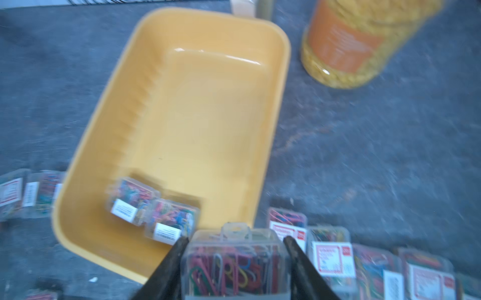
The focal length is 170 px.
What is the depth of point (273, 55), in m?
0.272
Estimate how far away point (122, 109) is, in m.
0.271
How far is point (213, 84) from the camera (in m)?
0.309
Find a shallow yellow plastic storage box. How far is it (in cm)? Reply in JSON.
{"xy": [198, 116], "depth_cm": 29.9}
